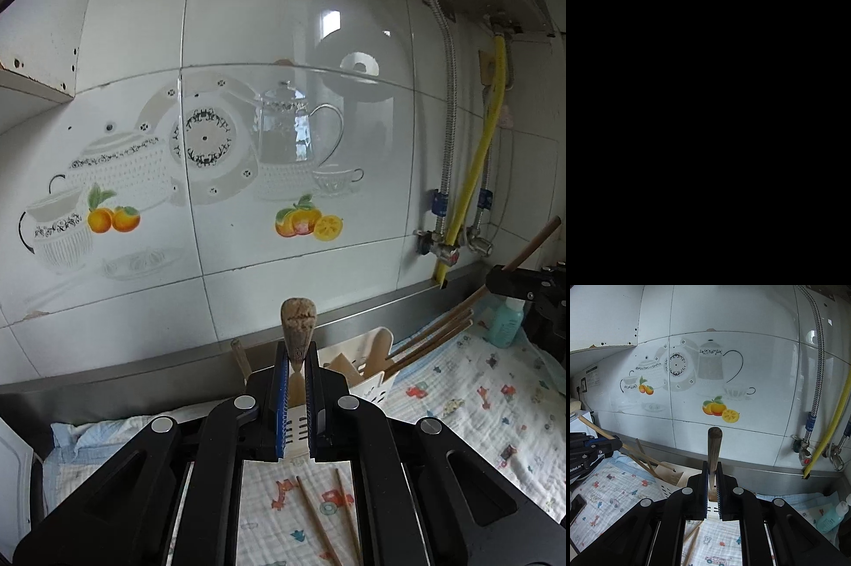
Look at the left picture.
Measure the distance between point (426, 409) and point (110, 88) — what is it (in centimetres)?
61.5

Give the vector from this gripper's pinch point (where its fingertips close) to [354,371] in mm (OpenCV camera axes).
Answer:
(81, 76, 181)

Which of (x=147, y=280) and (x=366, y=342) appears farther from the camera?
(x=366, y=342)

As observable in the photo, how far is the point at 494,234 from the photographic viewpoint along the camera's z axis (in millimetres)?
510

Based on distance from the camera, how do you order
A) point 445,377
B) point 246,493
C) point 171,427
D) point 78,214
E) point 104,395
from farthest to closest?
1. point 445,377
2. point 104,395
3. point 246,493
4. point 78,214
5. point 171,427

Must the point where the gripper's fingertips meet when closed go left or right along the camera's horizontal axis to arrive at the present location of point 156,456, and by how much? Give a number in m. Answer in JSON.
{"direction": "left", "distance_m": 0.040}

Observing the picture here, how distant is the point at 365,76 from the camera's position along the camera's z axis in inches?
10.53

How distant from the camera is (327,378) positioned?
0.311 feet

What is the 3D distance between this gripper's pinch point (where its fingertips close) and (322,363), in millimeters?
214

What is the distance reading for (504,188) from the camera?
0.447 metres

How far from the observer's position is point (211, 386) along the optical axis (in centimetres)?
37.6

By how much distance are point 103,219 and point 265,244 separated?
8.00 inches

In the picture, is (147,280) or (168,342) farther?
(168,342)

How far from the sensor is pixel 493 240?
51.8 cm

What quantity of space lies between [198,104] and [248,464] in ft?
1.473

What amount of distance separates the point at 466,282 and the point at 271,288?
1.589 feet

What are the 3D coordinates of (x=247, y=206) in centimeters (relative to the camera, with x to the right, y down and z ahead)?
(-4.2, -9.0, 30.5)

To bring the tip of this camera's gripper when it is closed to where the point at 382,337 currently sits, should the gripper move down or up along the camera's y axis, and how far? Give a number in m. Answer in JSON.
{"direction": "down", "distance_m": 0.041}

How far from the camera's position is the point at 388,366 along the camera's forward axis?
0.334m

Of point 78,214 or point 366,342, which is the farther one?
point 366,342

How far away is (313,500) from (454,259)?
1.404 ft

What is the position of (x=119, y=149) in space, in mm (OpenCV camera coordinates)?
(-175, -139, 219)

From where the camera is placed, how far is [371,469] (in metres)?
0.049

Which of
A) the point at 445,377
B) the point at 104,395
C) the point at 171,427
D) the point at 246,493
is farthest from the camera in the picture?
the point at 445,377

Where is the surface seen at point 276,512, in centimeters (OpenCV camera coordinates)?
(-1.3, 28.8, 24.7)

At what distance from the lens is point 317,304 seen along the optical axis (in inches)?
16.42

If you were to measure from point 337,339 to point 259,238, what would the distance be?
21.7cm
